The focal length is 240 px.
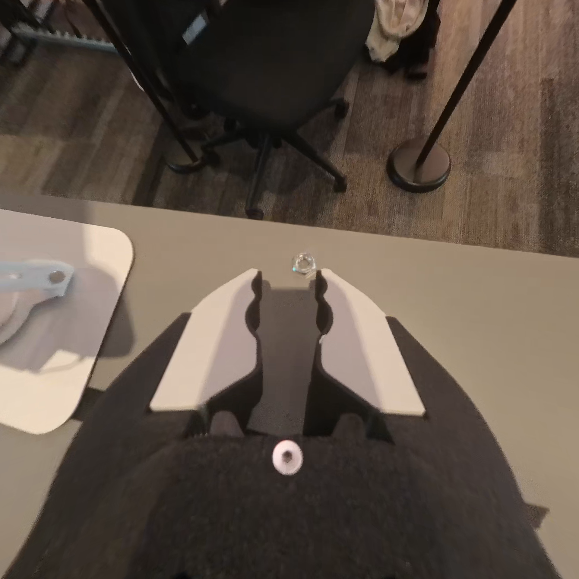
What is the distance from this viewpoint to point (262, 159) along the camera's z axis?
945mm

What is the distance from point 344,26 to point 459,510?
929 millimetres

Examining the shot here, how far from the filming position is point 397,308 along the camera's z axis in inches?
6.96

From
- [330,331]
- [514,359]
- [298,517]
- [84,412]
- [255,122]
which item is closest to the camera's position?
[298,517]

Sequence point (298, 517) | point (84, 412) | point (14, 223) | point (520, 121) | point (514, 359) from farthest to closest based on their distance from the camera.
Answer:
point (520, 121)
point (14, 223)
point (84, 412)
point (514, 359)
point (298, 517)

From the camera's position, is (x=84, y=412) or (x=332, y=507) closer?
(x=332, y=507)

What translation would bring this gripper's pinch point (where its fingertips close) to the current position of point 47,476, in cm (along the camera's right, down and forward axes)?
(-17.7, 14.6, 3.4)

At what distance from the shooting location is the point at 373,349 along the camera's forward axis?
3.12 inches

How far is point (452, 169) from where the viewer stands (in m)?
0.99

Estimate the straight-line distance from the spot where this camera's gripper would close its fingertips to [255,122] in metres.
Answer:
0.63

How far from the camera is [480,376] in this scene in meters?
0.16

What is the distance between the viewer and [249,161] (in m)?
1.12

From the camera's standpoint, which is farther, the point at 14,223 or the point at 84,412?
the point at 14,223

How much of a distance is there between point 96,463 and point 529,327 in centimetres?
23.1

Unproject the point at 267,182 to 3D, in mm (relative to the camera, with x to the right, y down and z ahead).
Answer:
(-100, -478, 1085)

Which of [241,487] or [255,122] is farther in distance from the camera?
[255,122]

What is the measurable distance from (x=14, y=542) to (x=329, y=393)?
0.27m

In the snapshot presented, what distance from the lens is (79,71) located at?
55.21 inches

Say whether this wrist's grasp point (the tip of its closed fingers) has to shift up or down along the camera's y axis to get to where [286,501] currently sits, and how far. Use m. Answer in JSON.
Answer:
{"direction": "down", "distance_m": 0.047}

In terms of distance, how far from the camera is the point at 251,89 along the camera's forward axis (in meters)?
0.60

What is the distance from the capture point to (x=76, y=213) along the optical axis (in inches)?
9.03

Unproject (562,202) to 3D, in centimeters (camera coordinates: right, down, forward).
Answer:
(102.1, -32.7, 90.9)

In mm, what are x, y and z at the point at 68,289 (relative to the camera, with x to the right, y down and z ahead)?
(-189, 0, 208)

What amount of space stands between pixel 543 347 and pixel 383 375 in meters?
0.17

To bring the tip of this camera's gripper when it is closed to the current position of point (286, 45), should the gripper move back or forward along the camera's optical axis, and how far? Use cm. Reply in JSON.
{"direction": "forward", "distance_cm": 48.4}

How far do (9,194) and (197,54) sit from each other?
0.68 m

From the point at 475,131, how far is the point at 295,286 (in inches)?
51.76
